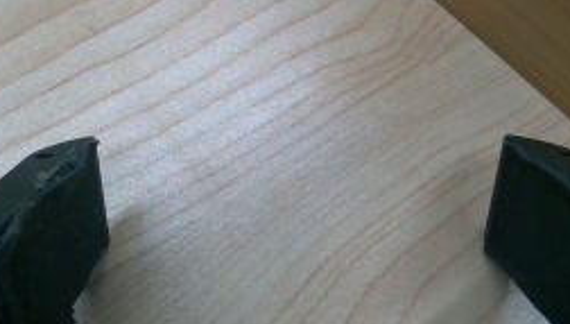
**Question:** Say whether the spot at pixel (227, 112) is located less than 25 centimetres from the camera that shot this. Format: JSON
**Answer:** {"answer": true}

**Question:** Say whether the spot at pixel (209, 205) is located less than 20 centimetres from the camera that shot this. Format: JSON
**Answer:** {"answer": true}

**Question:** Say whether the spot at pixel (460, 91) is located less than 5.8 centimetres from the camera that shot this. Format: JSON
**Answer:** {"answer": false}

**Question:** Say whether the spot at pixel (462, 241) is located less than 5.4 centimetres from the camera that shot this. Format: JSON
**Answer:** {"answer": false}

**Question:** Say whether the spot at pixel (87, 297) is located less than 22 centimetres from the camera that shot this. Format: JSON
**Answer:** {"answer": true}

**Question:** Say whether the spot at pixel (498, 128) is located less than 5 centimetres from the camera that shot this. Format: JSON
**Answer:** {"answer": false}

